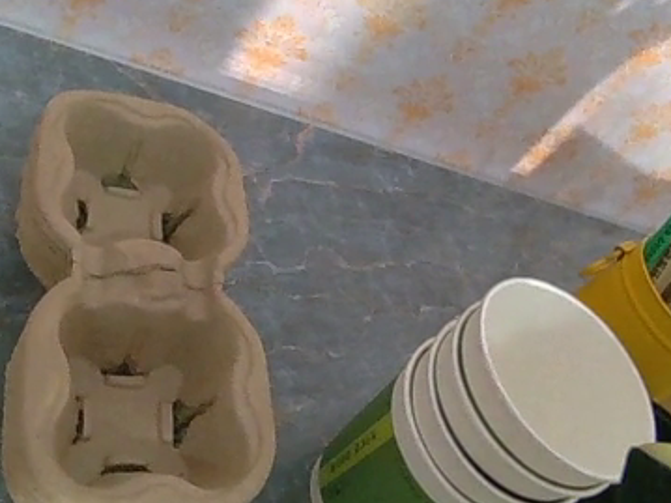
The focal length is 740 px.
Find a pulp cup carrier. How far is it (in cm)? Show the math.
Location: (131, 324)
Edges: (31, 315), (253, 328)
Size in the image = sqrt((253 - 31)^2 + (328 - 315)^2) = 222 px
True size: about 9.8 cm
Distance = focal length * true size / size in the image = 740 * 9.8 / 222 = 32.7 cm
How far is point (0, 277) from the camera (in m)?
0.383
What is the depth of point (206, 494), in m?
0.284
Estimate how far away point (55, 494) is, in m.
0.259
